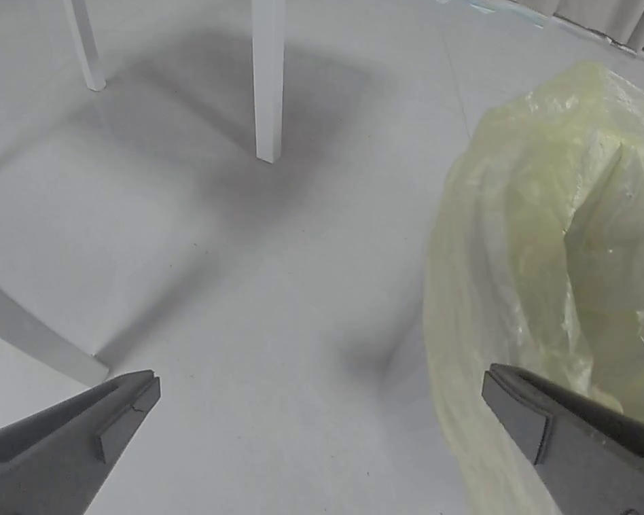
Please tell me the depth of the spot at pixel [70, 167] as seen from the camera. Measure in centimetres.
~41.6 centimetres.

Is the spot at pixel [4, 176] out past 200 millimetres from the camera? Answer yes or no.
Yes.

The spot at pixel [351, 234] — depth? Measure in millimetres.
~414 millimetres.

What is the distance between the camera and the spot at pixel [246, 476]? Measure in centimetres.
~27.5 centimetres.

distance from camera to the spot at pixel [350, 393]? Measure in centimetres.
~32.2 centimetres.

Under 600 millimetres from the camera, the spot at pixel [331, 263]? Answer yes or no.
Yes.

